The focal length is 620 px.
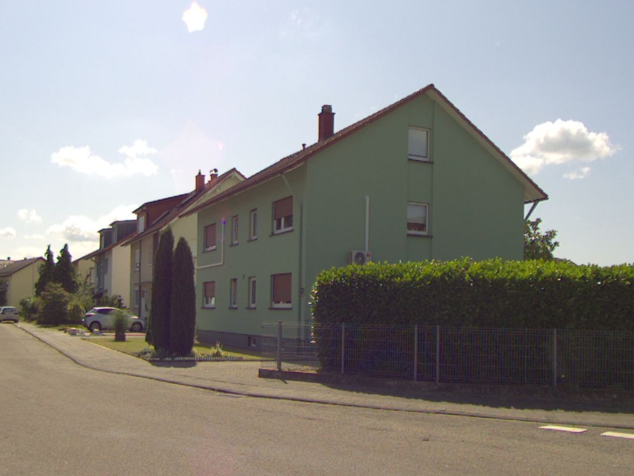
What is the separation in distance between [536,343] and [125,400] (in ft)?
26.1

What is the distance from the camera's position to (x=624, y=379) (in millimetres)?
12441

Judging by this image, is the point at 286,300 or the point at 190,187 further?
the point at 190,187

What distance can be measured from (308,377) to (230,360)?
3.69 metres

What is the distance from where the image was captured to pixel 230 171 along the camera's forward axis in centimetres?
4047

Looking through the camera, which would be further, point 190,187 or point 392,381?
point 190,187

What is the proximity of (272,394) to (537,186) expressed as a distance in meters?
19.4

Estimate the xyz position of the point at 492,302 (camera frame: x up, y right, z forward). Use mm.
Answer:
(-1221, 3351, 12638)

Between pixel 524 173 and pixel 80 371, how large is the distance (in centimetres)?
1990

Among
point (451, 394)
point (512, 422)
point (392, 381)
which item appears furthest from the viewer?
point (392, 381)

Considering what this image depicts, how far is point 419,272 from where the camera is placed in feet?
42.5

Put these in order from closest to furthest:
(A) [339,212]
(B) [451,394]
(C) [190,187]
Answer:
(B) [451,394] < (A) [339,212] < (C) [190,187]

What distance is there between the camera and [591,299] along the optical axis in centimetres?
1263

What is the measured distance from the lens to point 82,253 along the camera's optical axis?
2658 inches

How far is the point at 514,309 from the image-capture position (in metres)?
12.6

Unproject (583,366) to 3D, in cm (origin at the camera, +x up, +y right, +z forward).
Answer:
(-239, 502, 1255)

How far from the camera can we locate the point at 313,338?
14049 millimetres

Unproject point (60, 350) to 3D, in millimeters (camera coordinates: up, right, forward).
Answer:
(-3536, -8427, 19297)

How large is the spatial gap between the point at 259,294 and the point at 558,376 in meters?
13.8

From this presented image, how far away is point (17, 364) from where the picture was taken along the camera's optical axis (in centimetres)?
1372

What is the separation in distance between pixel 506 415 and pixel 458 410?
2.34ft

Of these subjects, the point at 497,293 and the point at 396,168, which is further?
the point at 396,168

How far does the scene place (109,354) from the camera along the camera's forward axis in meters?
17.3
